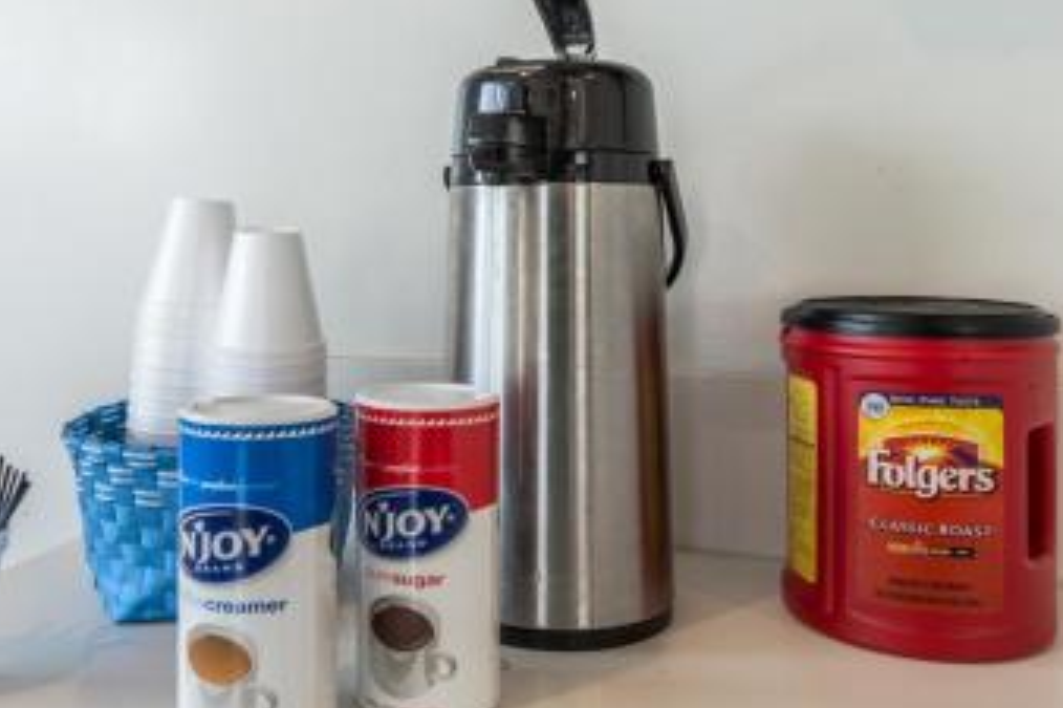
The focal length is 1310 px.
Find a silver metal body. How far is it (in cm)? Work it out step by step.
Pixel: (570, 394)
Opposite edges: (545, 184), (599, 630)
Size in the image = sqrt((599 - 545)^2 + (630 - 184)^2) = 449 px
Actual size: about 26.2 cm
Depth = focal length * actual size / size in the image = 1310 * 26.2 / 449 = 76.4 cm
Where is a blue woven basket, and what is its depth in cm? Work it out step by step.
Pixel: (149, 511)
Opposite edges: (83, 520), (350, 486)
Size in the image = sqrt((350 - 83)^2 + (520 - 486)^2) = 269 px
Actual size: about 16.5 cm
Depth = focal length * actual size / size in the image = 1310 * 16.5 / 269 = 80.4 cm
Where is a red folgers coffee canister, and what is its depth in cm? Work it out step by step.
Pixel: (923, 473)
Opposite edges: (904, 297), (941, 659)
Size in the image = sqrt((941 - 904)^2 + (659 - 297)^2) = 364 px
Actual size: about 20.4 cm
Depth = focal length * actual size / size in the image = 1310 * 20.4 / 364 = 73.4 cm
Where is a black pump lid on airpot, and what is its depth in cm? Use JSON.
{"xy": [555, 102], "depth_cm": 74.9}
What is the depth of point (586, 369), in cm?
76.0
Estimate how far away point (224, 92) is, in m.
1.086
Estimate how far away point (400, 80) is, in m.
1.017
